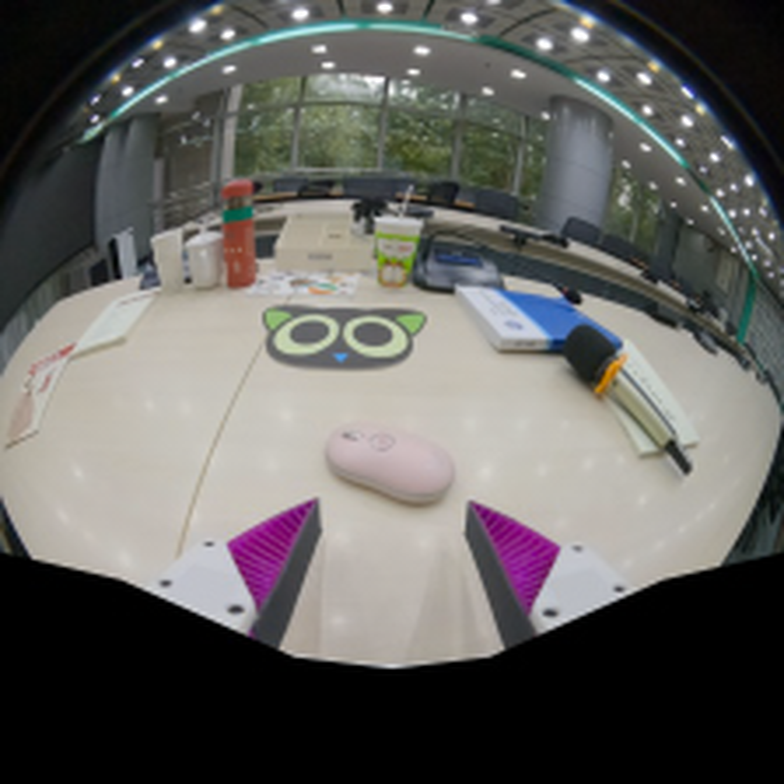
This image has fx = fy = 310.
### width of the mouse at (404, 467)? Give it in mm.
The mouse at (404, 467): about 47 mm.

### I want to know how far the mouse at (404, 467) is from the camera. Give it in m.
Around 0.225 m.

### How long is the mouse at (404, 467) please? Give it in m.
Around 0.103 m, longest side.

